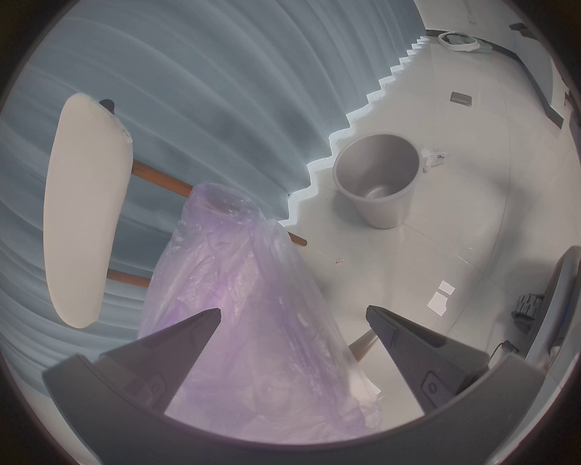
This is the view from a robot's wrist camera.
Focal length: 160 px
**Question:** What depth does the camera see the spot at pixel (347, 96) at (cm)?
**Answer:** about 65 cm

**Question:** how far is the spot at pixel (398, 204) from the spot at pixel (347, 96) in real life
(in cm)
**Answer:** about 75 cm

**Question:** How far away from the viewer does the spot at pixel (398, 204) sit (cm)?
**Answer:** about 33 cm

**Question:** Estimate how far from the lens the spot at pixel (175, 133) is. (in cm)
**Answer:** about 35 cm

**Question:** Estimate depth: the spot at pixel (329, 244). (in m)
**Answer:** about 0.63 m

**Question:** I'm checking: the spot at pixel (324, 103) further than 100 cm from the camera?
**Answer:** no

